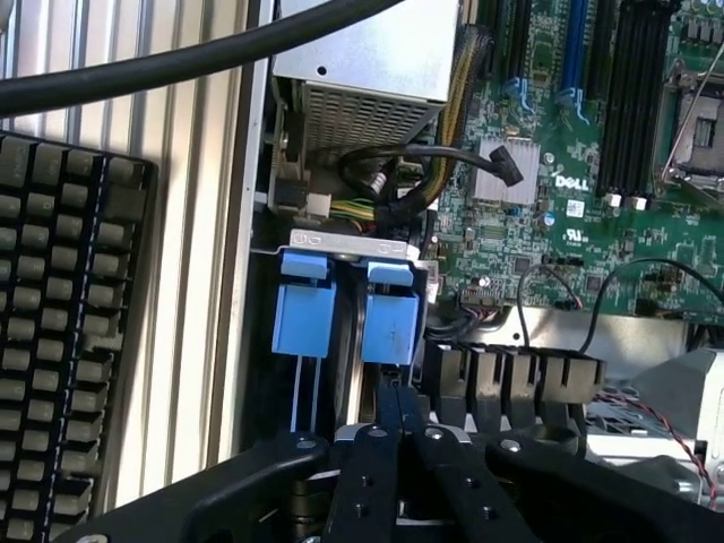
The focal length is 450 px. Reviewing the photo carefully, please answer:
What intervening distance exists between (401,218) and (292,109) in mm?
84

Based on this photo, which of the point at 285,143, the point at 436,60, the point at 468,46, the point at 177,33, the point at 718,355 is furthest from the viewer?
the point at 177,33

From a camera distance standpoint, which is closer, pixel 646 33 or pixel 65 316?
pixel 65 316

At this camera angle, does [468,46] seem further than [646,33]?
No

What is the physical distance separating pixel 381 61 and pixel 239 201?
0.07 meters

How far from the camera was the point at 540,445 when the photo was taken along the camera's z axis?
0.10 metres

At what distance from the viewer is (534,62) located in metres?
0.31

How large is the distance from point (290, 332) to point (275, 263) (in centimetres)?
2.6

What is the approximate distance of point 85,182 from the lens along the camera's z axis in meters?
0.27

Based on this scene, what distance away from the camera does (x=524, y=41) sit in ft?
0.98

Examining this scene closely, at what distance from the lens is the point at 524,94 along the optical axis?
29.5cm

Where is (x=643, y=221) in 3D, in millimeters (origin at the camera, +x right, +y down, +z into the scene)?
(211, -41, 331)

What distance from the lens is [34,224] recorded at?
26.4cm

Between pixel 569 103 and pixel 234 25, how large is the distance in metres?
0.24

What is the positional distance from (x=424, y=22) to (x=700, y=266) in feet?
1.03

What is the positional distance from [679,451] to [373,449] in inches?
9.69

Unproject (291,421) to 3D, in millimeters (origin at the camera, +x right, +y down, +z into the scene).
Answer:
(-31, 64, 197)

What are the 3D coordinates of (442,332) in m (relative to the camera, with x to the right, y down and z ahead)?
(0.055, 0.038, 0.304)

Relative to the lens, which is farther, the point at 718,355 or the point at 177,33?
the point at 177,33

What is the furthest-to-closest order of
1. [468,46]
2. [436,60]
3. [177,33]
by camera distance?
[177,33]
[468,46]
[436,60]

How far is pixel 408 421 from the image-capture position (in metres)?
0.12

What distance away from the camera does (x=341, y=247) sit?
0.542 feet

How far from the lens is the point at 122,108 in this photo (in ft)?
0.97
